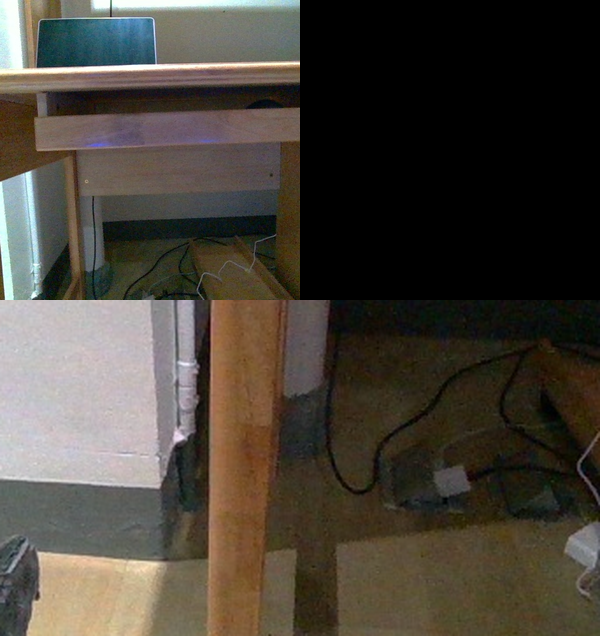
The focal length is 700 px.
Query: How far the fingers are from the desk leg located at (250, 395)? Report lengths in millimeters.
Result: approx. 314 millimetres
